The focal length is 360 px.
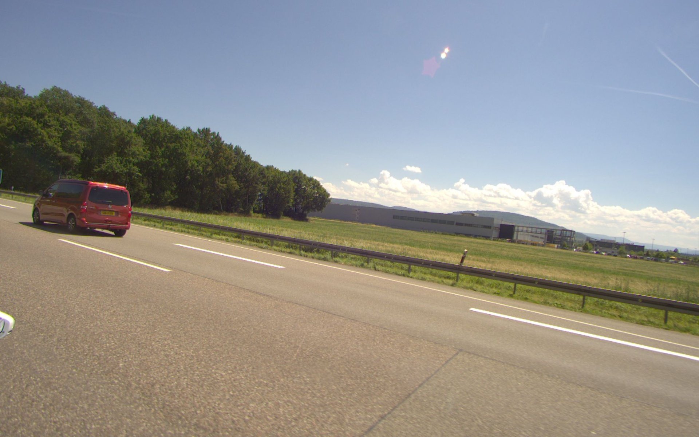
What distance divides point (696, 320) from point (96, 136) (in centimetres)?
9380

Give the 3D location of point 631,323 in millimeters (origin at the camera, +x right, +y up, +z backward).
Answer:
(7599, -2475, -9724)

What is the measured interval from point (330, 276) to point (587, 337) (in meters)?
6.62

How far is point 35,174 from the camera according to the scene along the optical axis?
2714 inches

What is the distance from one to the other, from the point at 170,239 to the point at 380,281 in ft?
35.0

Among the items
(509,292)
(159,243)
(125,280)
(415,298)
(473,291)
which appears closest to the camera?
(125,280)

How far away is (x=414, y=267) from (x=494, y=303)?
21.5ft

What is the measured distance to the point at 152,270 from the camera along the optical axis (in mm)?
8211

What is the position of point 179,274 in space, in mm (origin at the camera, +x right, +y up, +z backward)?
(-3934, -1007, -8225)

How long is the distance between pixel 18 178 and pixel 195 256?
77.0m

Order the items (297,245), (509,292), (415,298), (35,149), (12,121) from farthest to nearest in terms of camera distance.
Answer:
(12,121) → (35,149) → (297,245) → (509,292) → (415,298)

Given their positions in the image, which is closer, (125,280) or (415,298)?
(125,280)

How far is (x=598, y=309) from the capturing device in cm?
1090

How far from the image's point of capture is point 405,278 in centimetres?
1321

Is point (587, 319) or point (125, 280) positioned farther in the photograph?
point (587, 319)

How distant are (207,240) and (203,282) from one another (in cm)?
1207

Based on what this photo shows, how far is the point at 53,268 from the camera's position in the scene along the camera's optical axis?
7004 millimetres

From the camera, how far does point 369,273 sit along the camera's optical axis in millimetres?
13345

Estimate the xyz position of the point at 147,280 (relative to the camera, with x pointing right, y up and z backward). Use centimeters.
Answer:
(-398, -99, -703)

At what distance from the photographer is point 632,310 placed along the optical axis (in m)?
12.4

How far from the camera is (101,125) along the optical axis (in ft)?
243

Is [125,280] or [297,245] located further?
[297,245]

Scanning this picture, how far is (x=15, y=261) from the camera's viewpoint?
7.15m
